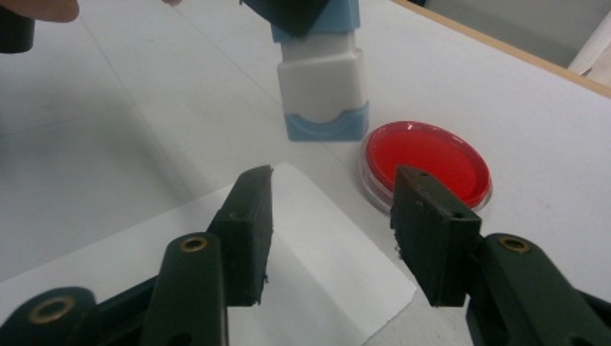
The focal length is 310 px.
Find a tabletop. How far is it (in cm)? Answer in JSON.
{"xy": [108, 144], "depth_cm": 19.1}
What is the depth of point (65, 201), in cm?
16.0
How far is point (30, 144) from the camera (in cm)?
18.4
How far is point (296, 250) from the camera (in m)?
0.153
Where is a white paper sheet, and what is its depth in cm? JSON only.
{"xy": [317, 265], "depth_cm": 14.9}
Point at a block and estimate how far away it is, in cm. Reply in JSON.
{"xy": [322, 77], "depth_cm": 8.9}
